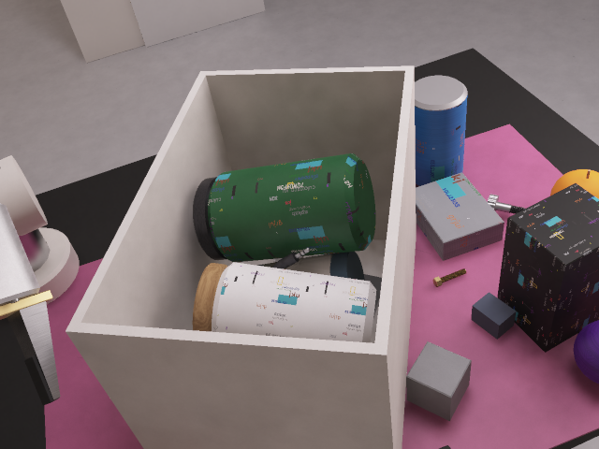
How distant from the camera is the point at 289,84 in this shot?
58.6 centimetres

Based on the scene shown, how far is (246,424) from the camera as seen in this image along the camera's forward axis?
44.4cm

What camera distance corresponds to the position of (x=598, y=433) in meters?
0.550

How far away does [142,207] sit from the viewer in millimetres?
478

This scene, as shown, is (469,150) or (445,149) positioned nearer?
(445,149)

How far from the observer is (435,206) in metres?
0.701

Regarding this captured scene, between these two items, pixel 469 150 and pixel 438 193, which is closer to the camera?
pixel 438 193

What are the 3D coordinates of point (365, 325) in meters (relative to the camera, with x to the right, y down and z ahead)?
(0.048, 0.075, 0.466)

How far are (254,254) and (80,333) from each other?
18.6 cm

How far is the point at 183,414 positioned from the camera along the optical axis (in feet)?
1.481

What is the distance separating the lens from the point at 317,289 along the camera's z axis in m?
0.480

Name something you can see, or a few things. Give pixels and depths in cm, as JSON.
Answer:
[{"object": "box", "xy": [553, 266], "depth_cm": 51.7}, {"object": "plug", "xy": [290, 259], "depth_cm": 51.5}, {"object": "bolt", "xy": [503, 206], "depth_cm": 70.5}]

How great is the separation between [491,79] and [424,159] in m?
0.264

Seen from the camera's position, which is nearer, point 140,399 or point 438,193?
point 140,399

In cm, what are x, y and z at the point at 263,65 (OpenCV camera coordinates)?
(-12.8, -56.4, 225.4)

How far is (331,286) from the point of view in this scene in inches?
19.01

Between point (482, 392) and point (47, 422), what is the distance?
40.9 cm

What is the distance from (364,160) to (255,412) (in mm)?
296
